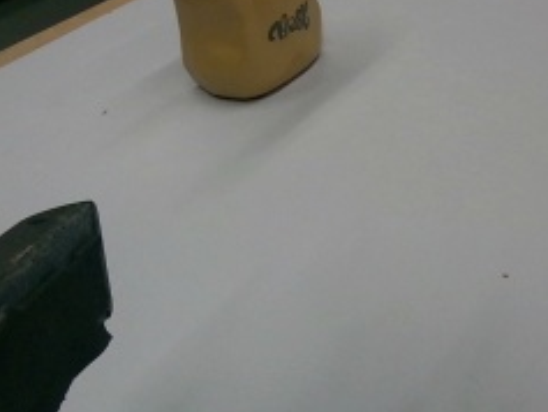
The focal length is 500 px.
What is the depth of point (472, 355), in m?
0.154
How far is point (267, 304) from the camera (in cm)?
18.0
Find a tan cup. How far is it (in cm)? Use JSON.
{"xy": [246, 26], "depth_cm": 25.4}
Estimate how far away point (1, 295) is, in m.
0.068
